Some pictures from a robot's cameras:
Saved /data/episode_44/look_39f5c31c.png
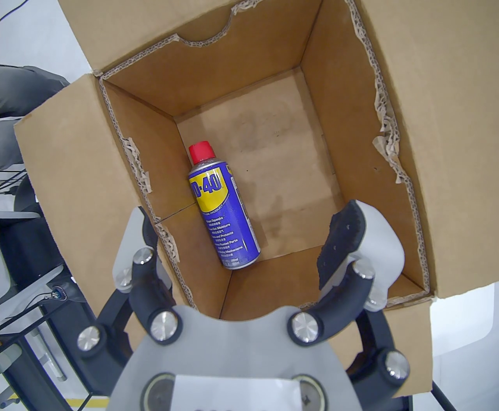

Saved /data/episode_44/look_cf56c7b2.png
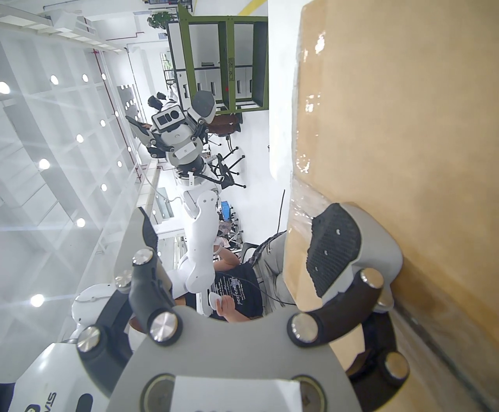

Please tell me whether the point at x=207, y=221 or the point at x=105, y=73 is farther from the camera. The point at x=105, y=73.
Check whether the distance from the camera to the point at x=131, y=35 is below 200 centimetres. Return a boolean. False
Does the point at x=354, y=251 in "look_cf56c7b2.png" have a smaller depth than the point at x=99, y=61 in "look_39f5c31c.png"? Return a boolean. True
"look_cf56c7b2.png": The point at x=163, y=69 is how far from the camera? Roughly 511.2 centimetres.
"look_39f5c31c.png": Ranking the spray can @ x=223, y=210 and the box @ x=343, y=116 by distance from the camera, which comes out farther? The spray can.
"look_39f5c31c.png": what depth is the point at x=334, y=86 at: Roughly 20.4 centimetres.
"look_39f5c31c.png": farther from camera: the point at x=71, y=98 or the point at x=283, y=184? The point at x=283, y=184.
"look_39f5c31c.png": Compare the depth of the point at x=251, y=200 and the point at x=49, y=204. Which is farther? The point at x=251, y=200.
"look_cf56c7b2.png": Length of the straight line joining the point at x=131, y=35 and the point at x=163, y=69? Roughly 109.1 centimetres.
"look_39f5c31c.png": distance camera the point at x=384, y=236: Roughly 7.8 centimetres.
